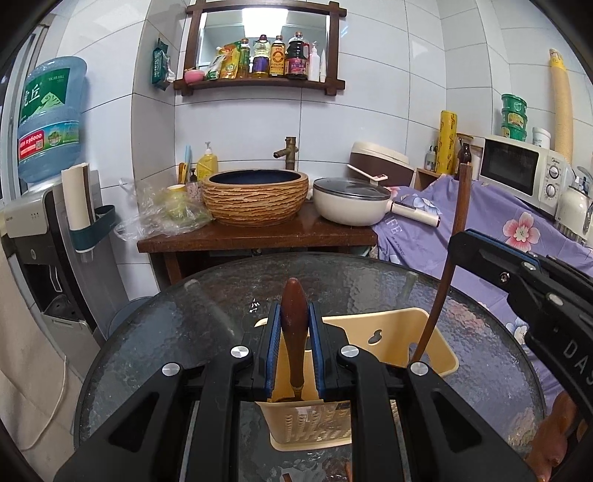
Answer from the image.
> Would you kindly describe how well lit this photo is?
The scene is brightly and fairly evenly lit, so most objects are easy to make out.
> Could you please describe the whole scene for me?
A black gripper reaches over a round, dark textured-glass table holding a cream plastic basket, with wooden-handled items standing in and beside it. Behind it, a wooden counter holds a round basin with a woven-look exterior and a lidded white pan, beneath a mirror with a shelf of bottles. A water dispenser stands on the left, and a purple floral cloth with a microwave and a kettle on it is on the right.
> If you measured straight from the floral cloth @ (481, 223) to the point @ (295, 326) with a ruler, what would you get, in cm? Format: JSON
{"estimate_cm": 94.4}
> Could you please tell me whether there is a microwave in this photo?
Yes, a white microwave sits on the right side of the scene.
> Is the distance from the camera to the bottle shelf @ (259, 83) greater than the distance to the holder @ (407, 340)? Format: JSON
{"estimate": true}
